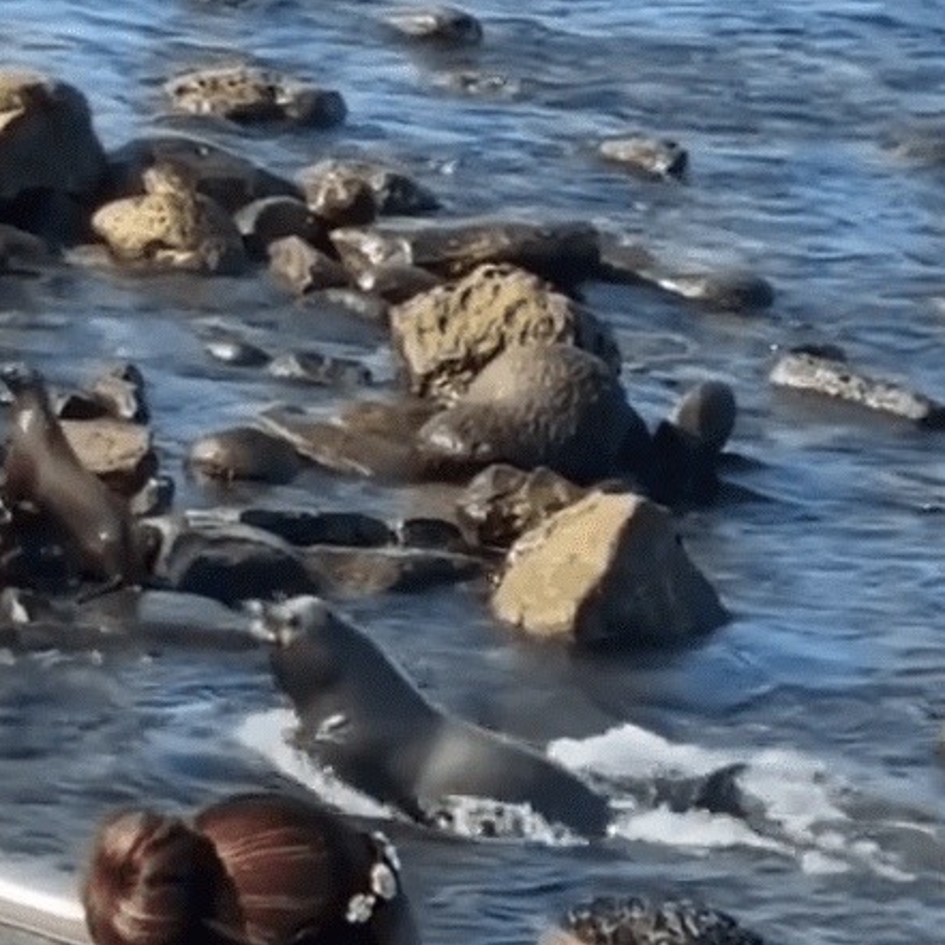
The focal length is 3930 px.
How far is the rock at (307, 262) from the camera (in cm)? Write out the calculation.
Edges: (272, 241), (344, 287)
Physical span ~ 32.5 cm
Apparent span = sqrt((344 - 272)**2 + (287 - 241)**2) = 85 px
Depth = focal length * physical span / apparent span = 3930 * 32.5 / 85 = 1502.6 cm
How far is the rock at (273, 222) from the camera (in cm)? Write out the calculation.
Edges: (235, 226), (322, 226)
Physical span ~ 33.5 cm
Apparent span = 322 - 235 = 87 px
Depth = focal length * physical span / apparent span = 3930 * 33.5 / 87 = 1513.3 cm
